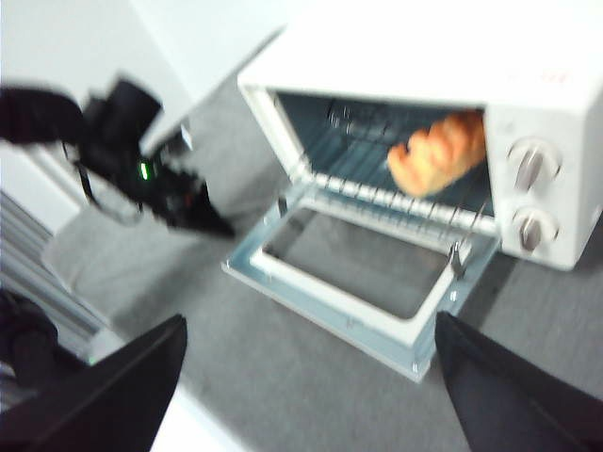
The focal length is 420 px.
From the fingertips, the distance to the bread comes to 31.8 centimeters.
